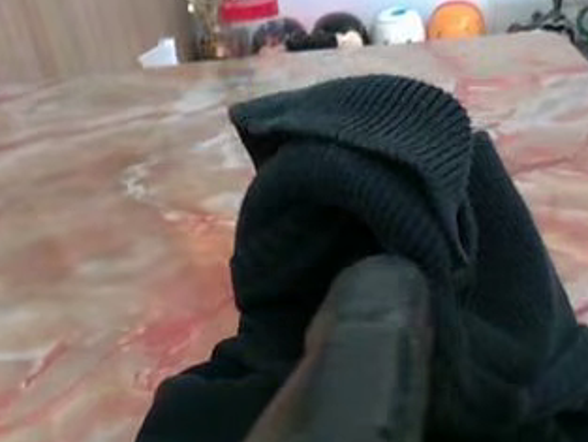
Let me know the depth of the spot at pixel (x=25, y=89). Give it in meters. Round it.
0.83 m.
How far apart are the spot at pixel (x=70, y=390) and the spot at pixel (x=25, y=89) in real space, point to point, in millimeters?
Best guess: 596 mm.
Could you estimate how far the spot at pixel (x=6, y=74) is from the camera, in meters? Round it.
Roughly 0.95 m from the viewpoint.
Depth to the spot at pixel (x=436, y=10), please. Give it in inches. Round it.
56 in, roughly.
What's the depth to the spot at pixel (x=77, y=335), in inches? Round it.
Roughly 14 in.
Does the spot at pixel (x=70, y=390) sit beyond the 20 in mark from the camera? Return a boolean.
false
